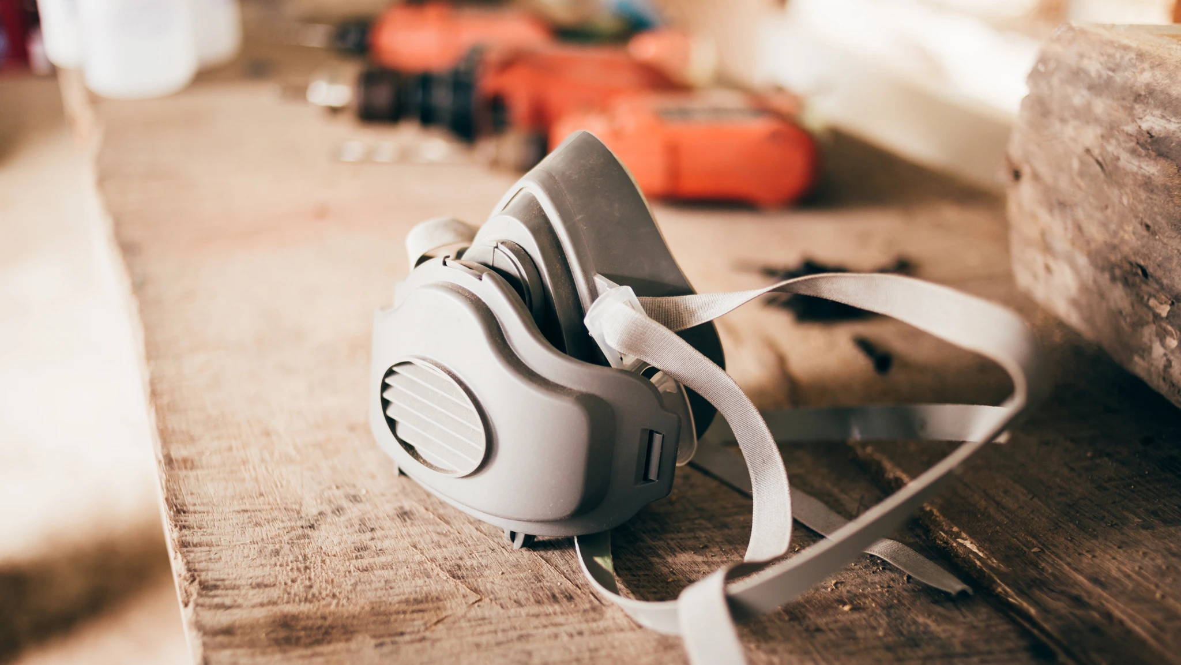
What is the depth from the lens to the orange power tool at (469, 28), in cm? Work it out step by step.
Edges: (369, 42), (551, 34)
Actual size parallel to the image plane: about 11.8 cm
Size in pixels = sqrt((551 - 369)^2 + (42 - 34)^2) = 182 px
Focal length: about 1950 px
Depth = focal length * actual size / size in pixels = 1950 * 11.8 / 182 = 126.4 cm
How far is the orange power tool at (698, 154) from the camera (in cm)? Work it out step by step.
Edges: (550, 136), (815, 153)
Actual size parallel to the image plane: about 11.3 cm
Size in pixels = sqrt((815 - 550)^2 + (153 - 136)^2) = 266 px
Depth = focal length * actual size / size in pixels = 1950 * 11.3 / 266 = 82.8 cm
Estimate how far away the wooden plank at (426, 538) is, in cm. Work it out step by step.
Edges: (149, 351), (1020, 351)
Actual size parallel to the image plane: about 25.6 cm
Size in pixels = 1020 - 149 = 871 px
Depth = focal length * actual size / size in pixels = 1950 * 25.6 / 871 = 57.3 cm
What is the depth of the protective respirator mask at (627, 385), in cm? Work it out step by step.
Edges: (373, 346), (956, 587)
Actual size parallel to the image plane: about 17.3 cm
Size in pixels = sqrt((956 - 373)^2 + (587 - 346)^2) = 631 px
Depth = focal length * actual size / size in pixels = 1950 * 17.3 / 631 = 53.5 cm
